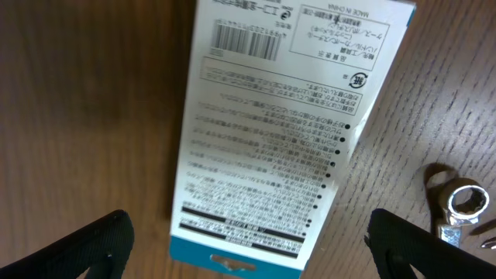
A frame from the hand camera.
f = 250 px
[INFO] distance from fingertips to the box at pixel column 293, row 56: 7.0 centimeters.
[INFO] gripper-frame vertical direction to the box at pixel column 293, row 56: Up.
